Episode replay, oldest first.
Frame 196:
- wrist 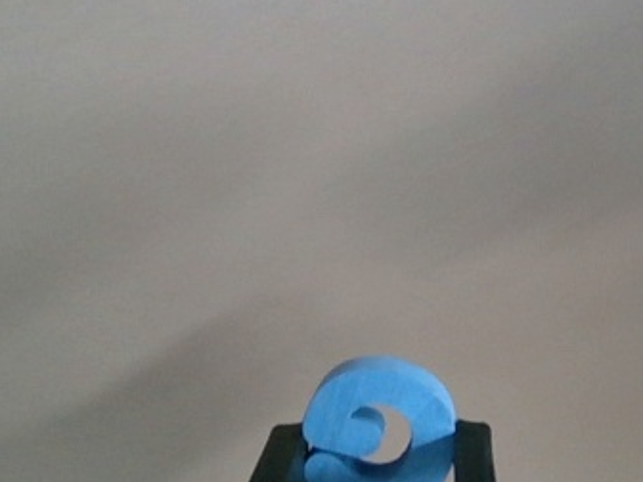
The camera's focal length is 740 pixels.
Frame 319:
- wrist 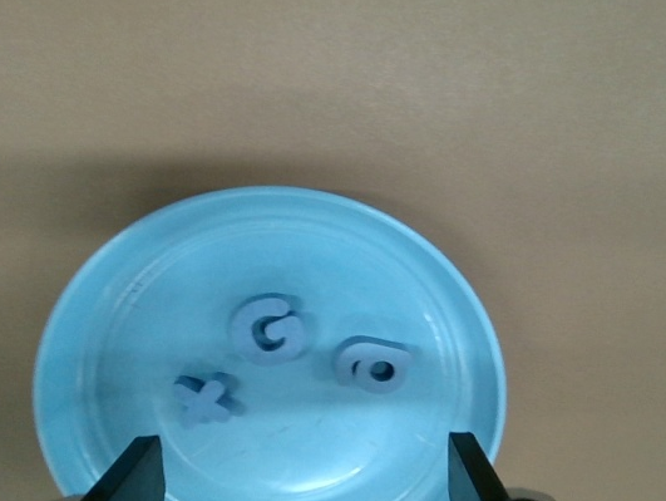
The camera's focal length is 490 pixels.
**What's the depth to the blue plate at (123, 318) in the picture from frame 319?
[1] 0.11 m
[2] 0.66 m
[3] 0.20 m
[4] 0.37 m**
[3] 0.20 m

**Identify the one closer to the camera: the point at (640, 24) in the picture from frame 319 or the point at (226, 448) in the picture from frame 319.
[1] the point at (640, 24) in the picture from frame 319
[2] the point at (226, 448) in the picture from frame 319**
[1] the point at (640, 24) in the picture from frame 319

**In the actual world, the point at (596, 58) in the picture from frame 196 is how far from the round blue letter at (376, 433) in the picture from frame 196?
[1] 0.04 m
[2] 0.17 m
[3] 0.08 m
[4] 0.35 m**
[2] 0.17 m

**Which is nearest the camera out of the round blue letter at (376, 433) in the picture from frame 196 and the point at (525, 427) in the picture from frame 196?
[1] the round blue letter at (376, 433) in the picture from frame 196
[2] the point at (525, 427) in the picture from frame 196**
[1] the round blue letter at (376, 433) in the picture from frame 196

